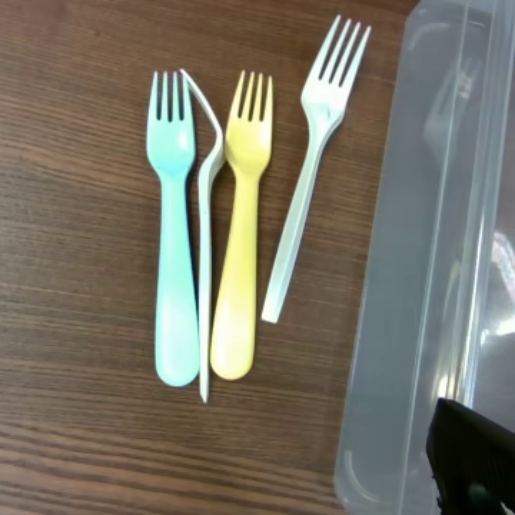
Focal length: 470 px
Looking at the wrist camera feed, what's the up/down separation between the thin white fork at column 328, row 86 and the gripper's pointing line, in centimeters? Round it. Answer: 4 centimetres up
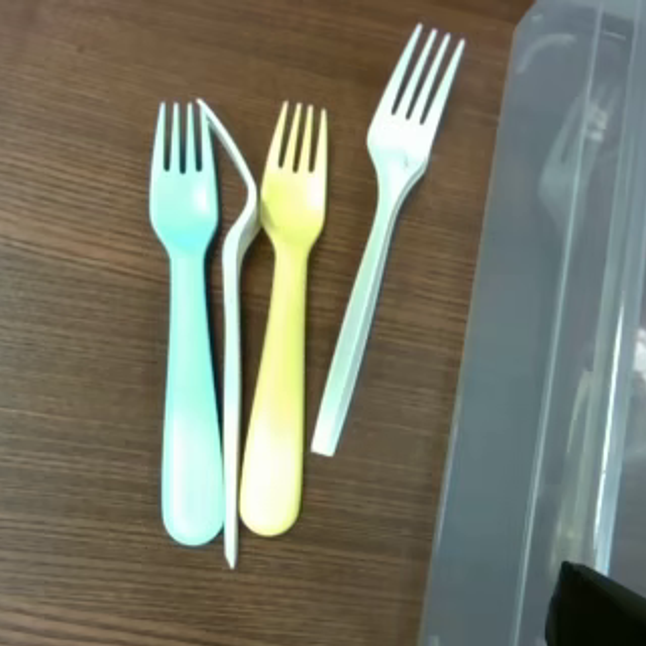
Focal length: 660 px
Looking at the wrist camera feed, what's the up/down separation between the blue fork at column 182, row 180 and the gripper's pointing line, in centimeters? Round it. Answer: 3 centimetres up
